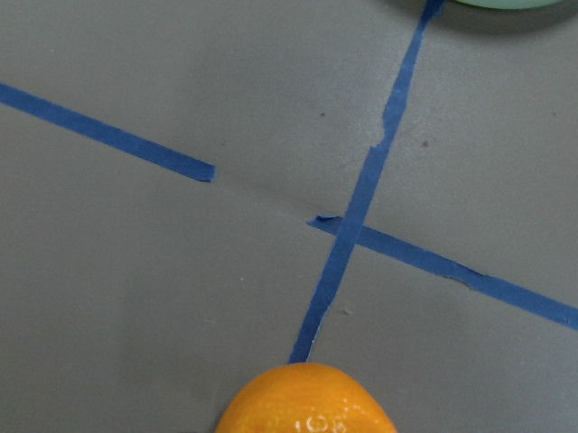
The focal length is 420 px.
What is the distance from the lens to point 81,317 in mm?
189

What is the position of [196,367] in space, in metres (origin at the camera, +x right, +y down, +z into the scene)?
(-0.042, 0.068, 0.187)

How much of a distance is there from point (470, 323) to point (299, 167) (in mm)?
110

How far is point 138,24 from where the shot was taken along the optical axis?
22.1cm

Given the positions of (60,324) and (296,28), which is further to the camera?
(296,28)

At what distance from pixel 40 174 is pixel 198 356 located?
0.382ft

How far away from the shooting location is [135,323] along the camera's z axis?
0.623ft

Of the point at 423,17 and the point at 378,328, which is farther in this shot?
the point at 423,17

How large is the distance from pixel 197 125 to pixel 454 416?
0.601 feet

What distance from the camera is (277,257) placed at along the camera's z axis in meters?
0.20

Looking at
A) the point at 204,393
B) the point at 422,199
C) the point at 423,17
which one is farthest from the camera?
the point at 423,17

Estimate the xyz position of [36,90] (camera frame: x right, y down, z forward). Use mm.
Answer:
(-128, -63, 211)

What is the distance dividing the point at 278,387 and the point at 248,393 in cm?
1.4

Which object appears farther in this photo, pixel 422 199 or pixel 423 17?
pixel 423 17

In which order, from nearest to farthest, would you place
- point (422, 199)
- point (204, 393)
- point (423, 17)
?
point (204, 393)
point (422, 199)
point (423, 17)

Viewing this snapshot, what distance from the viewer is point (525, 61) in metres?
0.23

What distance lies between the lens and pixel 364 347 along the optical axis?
0.19 m

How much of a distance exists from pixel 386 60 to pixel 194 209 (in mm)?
127

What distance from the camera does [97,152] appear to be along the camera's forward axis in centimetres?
20.6

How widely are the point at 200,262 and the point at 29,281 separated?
0.08m

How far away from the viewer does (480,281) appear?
200 millimetres

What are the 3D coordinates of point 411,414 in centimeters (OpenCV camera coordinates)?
(5.4, 8.9, 18.7)

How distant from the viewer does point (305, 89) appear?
21.7 centimetres
